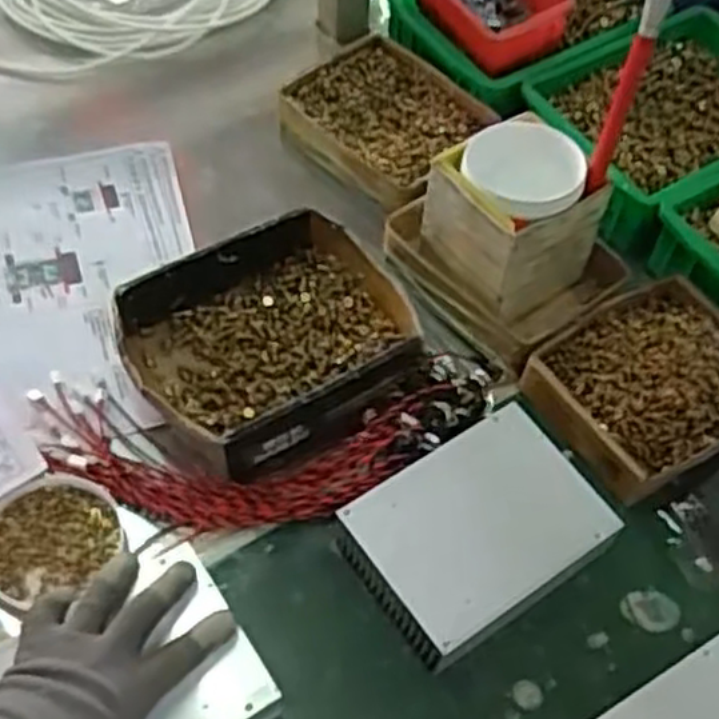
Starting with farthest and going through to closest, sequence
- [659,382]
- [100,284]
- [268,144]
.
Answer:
[268,144], [100,284], [659,382]

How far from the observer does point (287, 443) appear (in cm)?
70.2

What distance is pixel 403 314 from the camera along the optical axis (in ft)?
2.504

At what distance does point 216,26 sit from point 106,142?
0.186 meters

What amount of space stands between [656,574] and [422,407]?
0.209 metres

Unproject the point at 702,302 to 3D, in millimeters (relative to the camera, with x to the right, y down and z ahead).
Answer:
(278, -46, 764)

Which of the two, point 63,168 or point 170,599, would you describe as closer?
point 170,599

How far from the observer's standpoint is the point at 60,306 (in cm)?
81.1

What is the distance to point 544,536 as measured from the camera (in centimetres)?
62.4

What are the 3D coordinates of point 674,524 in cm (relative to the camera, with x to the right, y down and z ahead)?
(23.6, 12.4, 69.5)

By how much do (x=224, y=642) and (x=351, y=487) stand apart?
0.518 feet

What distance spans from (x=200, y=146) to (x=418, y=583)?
51.0 cm

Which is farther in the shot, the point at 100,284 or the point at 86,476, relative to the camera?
the point at 100,284

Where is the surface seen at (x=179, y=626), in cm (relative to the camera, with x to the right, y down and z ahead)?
(-11.3, 16.8, 58.3)

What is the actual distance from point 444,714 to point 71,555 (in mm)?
286

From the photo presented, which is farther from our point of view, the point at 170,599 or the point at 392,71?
the point at 392,71

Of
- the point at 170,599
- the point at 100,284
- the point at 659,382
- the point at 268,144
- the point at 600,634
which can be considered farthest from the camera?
the point at 268,144

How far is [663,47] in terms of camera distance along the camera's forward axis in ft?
2.996

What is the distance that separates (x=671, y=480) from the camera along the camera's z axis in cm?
71.3

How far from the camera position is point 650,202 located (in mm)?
791

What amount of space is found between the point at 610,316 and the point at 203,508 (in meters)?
0.357

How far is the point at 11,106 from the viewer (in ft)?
3.201

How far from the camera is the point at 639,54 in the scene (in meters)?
0.663
